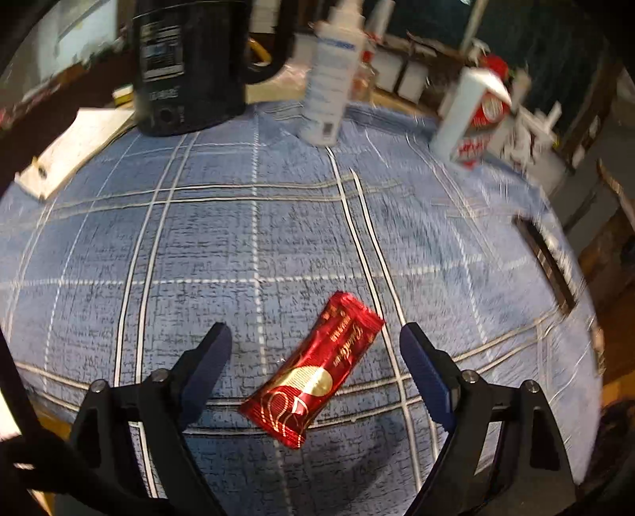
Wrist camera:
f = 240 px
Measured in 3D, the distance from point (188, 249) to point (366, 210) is 133 millimeters.
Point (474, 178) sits 277 millimeters from the camera.
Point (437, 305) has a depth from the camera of 152 millimeters.
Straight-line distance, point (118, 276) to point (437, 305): 213 millimeters.
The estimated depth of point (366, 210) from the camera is 187 millimeters.
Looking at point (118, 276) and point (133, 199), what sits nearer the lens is point (118, 276).
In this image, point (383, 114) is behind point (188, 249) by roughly 128 millimeters.
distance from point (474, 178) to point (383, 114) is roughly 155 millimeters
